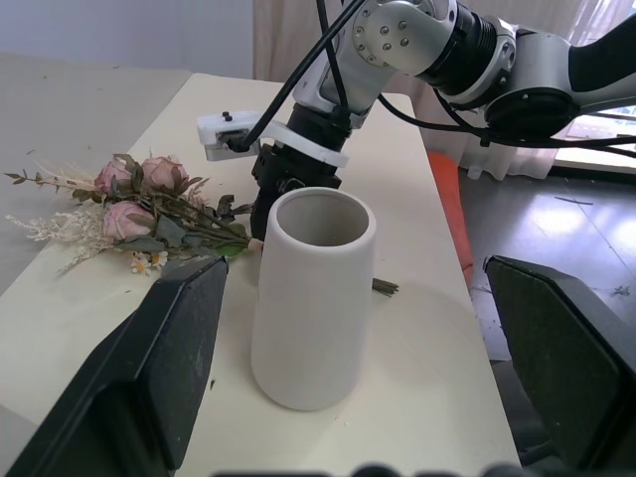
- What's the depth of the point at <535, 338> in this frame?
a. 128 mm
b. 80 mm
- b
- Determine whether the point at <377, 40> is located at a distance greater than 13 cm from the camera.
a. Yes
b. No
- a
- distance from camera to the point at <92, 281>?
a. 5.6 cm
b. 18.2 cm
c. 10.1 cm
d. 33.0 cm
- d
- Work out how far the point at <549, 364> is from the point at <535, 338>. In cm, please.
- 0.6 cm.
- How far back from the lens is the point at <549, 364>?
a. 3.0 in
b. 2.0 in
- a
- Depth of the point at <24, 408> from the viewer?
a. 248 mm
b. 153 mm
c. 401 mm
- a
